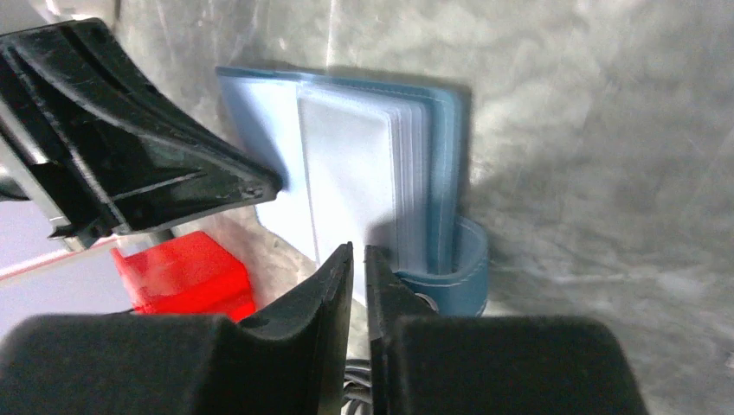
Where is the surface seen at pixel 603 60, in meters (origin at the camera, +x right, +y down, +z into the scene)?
(0.052, -0.032, 0.083)

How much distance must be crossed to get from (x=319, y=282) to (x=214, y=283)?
0.24 m

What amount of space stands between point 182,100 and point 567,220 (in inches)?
12.32

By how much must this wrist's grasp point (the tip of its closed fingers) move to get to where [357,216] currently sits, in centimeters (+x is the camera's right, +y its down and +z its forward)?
(-0.1, -1.4, 0.7)

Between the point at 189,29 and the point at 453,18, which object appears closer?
the point at 453,18

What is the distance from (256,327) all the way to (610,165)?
87mm

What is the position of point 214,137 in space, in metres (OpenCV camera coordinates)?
(-0.084, -0.036, 0.198)

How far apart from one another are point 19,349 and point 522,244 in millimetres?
113

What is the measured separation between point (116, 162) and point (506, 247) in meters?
0.19

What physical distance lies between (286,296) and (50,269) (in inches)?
29.93

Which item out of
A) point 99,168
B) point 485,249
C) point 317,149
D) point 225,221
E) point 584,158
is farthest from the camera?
point 225,221

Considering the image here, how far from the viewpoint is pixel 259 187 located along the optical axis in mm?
201

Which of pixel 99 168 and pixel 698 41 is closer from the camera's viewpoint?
pixel 698 41

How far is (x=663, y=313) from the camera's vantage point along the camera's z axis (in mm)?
92

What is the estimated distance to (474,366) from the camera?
0.03 meters

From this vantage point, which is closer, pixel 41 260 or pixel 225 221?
pixel 225 221

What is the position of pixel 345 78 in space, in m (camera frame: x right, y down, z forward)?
(-0.011, -0.051, 0.149)

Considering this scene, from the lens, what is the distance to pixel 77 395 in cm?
2.9

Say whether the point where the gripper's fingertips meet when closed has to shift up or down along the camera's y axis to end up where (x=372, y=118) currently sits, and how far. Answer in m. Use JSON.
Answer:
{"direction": "up", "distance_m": 0.048}

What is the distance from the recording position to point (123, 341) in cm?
3.2

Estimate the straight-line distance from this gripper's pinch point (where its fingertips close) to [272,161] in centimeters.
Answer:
8.7

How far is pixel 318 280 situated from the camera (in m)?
0.10

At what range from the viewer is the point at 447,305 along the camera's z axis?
11.7 centimetres

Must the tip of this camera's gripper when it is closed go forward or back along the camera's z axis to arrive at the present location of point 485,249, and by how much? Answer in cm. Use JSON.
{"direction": "back", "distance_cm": 2.8}

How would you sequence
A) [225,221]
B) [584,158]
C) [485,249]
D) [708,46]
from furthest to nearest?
[225,221] → [485,249] → [584,158] → [708,46]

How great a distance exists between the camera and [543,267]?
11.3cm

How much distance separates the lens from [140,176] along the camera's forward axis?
196 mm
